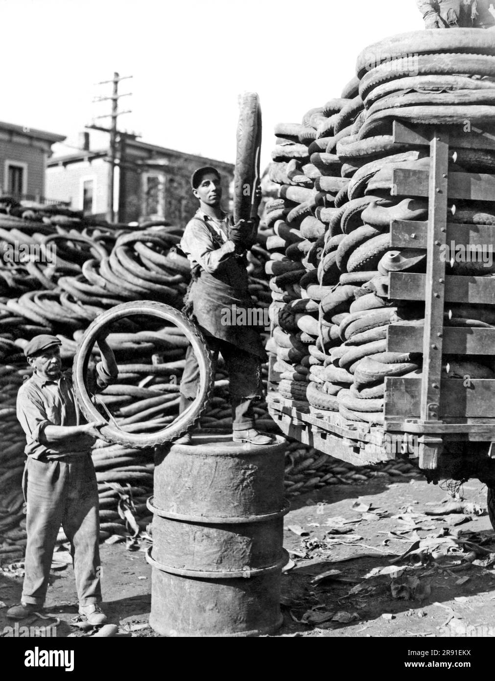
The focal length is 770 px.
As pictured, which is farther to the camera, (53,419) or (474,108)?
(53,419)

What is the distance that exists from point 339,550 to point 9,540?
274 centimetres

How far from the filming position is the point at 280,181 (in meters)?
5.97

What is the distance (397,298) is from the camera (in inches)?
154

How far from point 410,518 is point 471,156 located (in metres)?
3.79

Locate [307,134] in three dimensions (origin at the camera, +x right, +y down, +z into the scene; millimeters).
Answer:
(431, -1475, 5520)

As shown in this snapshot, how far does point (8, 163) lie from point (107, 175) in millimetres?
5995

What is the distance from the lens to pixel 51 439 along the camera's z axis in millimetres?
4770

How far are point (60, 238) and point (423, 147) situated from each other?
489 centimetres

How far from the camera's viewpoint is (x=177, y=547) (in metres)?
4.52

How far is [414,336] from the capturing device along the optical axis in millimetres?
3959

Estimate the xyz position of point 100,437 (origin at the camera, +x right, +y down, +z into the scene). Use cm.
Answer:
(-90, 59, 470)

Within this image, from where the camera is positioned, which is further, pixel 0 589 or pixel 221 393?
pixel 221 393

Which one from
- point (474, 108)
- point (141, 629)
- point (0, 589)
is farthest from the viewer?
point (0, 589)

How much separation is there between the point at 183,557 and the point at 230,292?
1.60 metres

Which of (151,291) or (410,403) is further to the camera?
(151,291)

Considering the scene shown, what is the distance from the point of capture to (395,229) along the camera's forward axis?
3.93m

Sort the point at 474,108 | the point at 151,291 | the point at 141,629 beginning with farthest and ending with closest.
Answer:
the point at 151,291, the point at 141,629, the point at 474,108

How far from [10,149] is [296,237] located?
72.9 feet

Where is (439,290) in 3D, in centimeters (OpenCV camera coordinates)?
(99, -25, 395)

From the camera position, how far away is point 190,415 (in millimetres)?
4586

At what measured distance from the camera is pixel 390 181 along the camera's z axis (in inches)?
159

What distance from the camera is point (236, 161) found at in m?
4.37
